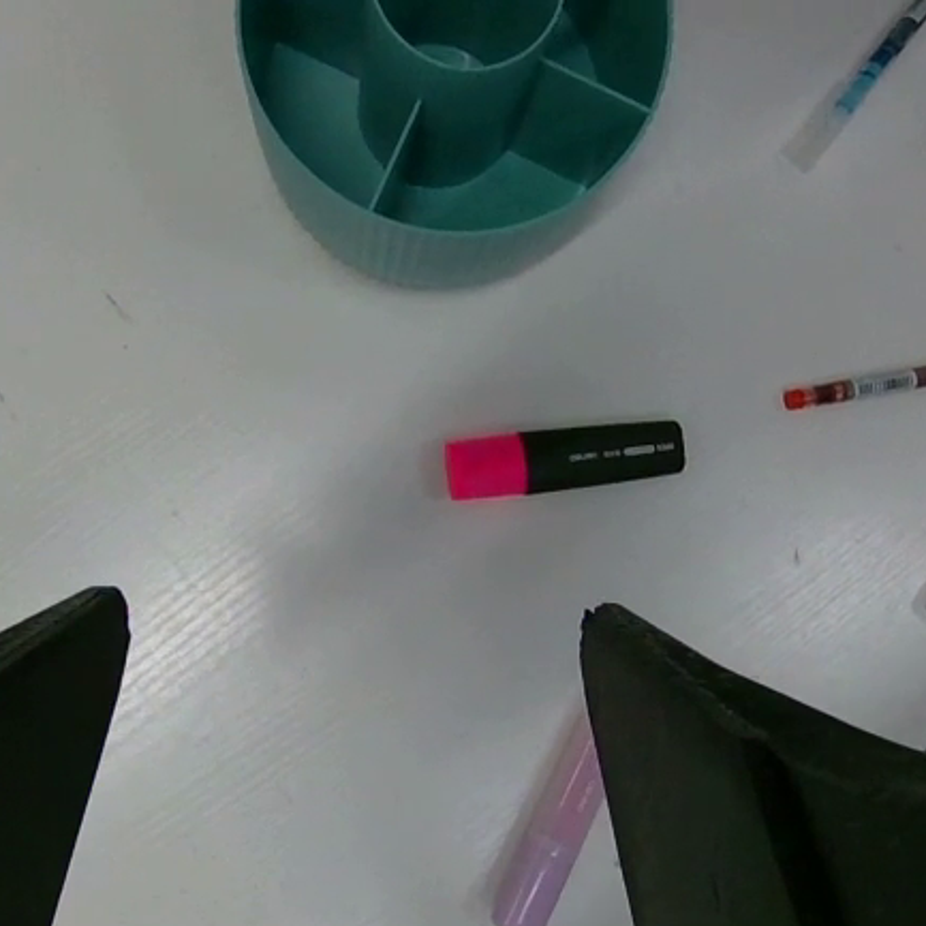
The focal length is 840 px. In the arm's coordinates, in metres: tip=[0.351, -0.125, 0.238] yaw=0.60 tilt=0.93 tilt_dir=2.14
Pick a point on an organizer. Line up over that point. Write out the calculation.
Organizer: pixel (448, 120)
Going straight down, the gripper lands at: (349, 583)
Offset right in the image ≈ 0.033 m
Offset up in the image ≈ 0.164 m
Image right, in the arm's axes = (cos(yaw), sin(yaw)) = (cos(0.60), sin(0.60)) = (0.825, 0.565)
Image up, in the arm's axes = (-sin(yaw), cos(yaw)) = (-0.565, 0.825)
Move = offset right * image right + offset up * image up = 0.033 * (0.825, 0.565) + 0.164 * (-0.565, 0.825) = (-0.065, 0.154) m
New position = tip + move = (0.351, -0.125) + (-0.065, 0.154) = (0.286, 0.029) m
Length of the move = sqrt((-0.065)^2 + 0.154^2) = 0.167 m
Lined up already (within 0.02 m)? 0.167 >= 0.02, so no
